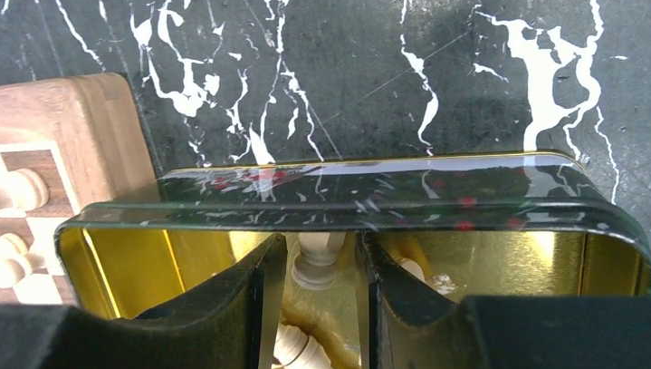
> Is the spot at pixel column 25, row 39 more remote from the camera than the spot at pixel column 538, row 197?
Yes.
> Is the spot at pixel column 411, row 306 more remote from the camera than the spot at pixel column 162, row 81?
No.
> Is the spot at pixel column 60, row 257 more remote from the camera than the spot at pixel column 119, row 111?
No.
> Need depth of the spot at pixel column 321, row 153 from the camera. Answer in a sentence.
The spot at pixel column 321, row 153 appears at a camera distance of 14.9 centimetres.
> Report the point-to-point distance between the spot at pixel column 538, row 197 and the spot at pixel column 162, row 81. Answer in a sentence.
The segment joining the spot at pixel column 538, row 197 and the spot at pixel column 162, row 81 has a length of 14.2 centimetres.
